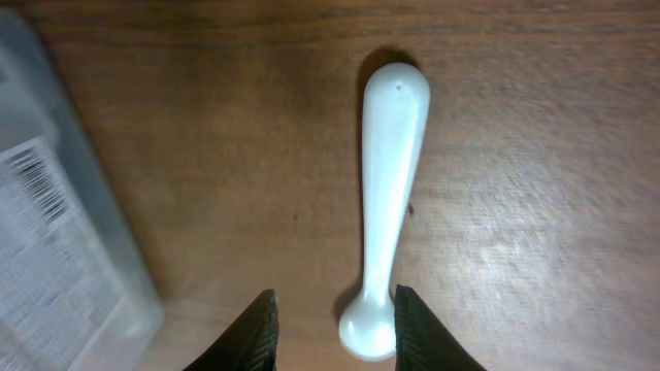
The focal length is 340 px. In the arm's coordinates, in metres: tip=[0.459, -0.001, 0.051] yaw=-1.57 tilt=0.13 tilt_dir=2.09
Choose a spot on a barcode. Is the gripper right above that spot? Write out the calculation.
Barcode: at (28, 166)
Where the gripper would land: (341, 203)
Gap right in the image ≈ -0.103 m
Gap up in the image ≈ 0.028 m
Image right, in the arm's axes = (cos(yaw), sin(yaw)) = (cos(-1.57), sin(-1.57)) = (0.001, -1.000)
Image up, in the arm's axes = (-sin(yaw), cos(yaw)) = (1.000, 0.001)
Move = gap right × image right + gap up × image up = -0.103 × (0.001, -1.000) + 0.028 × (1.000, 0.001) = (0.028, 0.103) m
Goal = tip + move = (0.459, -0.001) + (0.028, 0.103) = (0.487, 0.102) m
Length of the move = √(0.028² + 0.103²) = 0.107 m
Lined up (within 0.02 m)? 0.107 ≥ 0.02, so no
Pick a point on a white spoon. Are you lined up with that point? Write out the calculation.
White spoon: at (397, 96)
Where the gripper would land: (341, 203)
Gap right in the image ≈ 0.018 m
Gap up in the image ≈ 0.050 m
Image right, in the arm's axes = (cos(yaw), sin(yaw)) = (cos(-1.57), sin(-1.57)) = (0.001, -1.000)
Image up, in the arm's axes = (-sin(yaw), cos(yaw)) = (1.000, 0.001)
Move = gap right × image right + gap up × image up = 0.018 × (0.001, -1.000) + 0.050 × (1.000, 0.001) = (0.050, -0.018) m
Goal = tip + move = (0.459, -0.001) + (0.050, -0.018) = (0.509, -0.019) m
Length of the move = √(0.050² + (-0.018)²) = 0.053 m
Lined up (within 0.02 m)? 0.053 ≥ 0.02, so no
